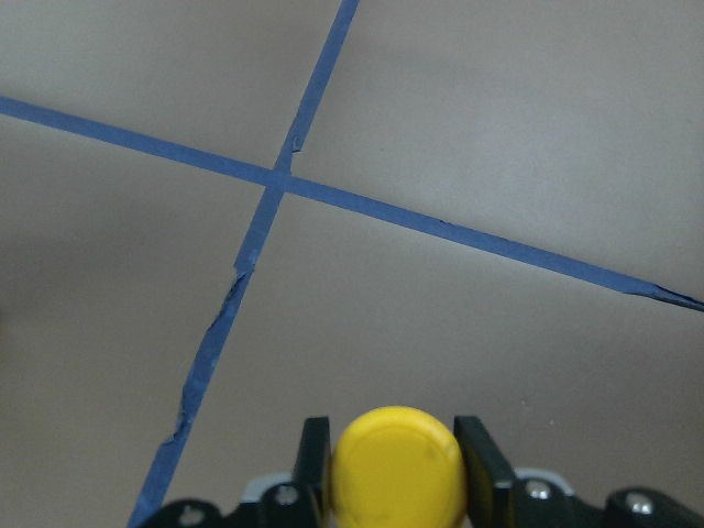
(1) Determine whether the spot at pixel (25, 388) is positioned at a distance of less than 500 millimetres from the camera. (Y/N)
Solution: Y.
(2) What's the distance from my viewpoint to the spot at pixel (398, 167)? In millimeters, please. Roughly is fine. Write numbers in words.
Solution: Two hundred seventy-three millimetres.
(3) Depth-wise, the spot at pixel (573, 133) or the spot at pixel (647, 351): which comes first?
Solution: The spot at pixel (647, 351).
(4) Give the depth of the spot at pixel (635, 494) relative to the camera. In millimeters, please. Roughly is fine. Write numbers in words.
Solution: One hundred five millimetres.
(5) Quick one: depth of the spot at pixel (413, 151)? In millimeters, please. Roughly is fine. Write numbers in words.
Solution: Two hundred seventy-seven millimetres.
